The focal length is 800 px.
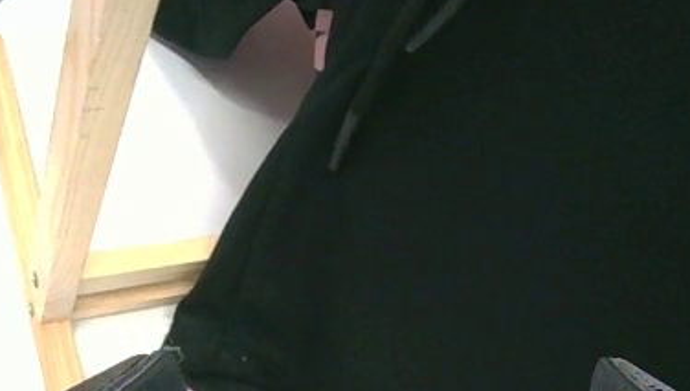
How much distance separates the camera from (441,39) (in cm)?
24.4

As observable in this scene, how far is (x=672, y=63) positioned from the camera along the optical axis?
0.644 ft

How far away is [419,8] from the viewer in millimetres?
244

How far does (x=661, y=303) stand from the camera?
20.6cm

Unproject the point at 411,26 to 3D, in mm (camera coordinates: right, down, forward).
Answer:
(21, -51, 247)

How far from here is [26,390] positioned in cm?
33.5

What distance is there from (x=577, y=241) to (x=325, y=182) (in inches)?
3.94

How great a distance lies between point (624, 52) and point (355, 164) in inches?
4.09

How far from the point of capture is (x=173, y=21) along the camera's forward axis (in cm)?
42.8

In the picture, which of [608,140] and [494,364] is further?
[494,364]

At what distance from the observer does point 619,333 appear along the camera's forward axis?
0.708 feet

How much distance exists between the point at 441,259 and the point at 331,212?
0.05 m

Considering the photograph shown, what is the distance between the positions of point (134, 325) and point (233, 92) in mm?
149

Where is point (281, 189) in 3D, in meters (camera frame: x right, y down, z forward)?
(-0.023, -0.001, 0.297)

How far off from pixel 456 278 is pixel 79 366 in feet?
0.59

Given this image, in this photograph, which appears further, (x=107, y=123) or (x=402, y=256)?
(x=402, y=256)

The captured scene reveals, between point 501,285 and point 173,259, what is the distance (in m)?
0.18

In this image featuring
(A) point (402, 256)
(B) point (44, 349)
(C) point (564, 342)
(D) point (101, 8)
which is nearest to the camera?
(D) point (101, 8)

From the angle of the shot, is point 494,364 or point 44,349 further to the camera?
point 44,349

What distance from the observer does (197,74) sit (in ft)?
1.47

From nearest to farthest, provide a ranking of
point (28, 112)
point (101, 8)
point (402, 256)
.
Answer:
1. point (101, 8)
2. point (402, 256)
3. point (28, 112)

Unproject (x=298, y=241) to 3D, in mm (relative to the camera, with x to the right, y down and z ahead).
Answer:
(-17, 18, 302)

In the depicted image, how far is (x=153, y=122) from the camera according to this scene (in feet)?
1.39
